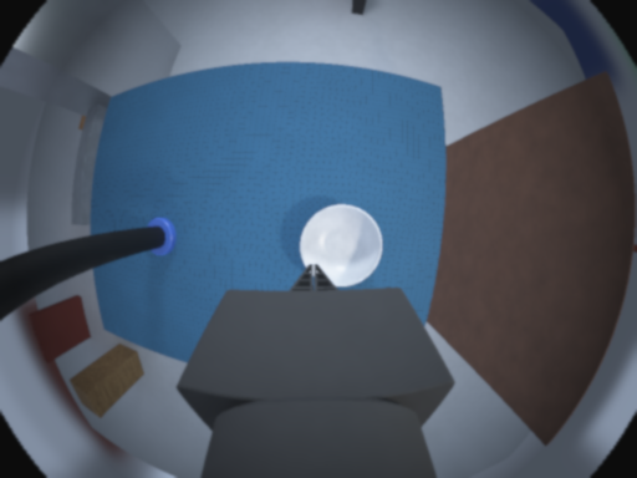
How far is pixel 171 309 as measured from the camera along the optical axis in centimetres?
47.8

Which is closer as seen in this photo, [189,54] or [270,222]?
[270,222]

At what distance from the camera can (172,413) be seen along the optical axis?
4.827 feet

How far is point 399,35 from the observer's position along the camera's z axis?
45.02 inches

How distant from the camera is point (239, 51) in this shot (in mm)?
1155

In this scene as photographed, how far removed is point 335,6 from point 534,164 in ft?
6.154

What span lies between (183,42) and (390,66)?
1691 mm

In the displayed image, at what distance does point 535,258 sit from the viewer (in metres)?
0.380

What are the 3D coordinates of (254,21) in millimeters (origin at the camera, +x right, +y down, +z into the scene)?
(-502, -1703, 1120)

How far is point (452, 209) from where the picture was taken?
0.819m

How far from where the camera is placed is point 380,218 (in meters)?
0.459

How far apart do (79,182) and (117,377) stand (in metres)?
1.517

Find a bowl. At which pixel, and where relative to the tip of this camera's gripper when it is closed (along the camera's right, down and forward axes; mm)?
[342,244], offset (54, -11, 277)

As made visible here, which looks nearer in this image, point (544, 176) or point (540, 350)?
point (540, 350)

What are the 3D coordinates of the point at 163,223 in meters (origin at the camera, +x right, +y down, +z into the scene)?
(-0.360, -0.036, 0.436)

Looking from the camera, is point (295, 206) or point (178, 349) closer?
point (295, 206)

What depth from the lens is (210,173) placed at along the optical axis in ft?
1.462

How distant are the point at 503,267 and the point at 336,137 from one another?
59.3 cm
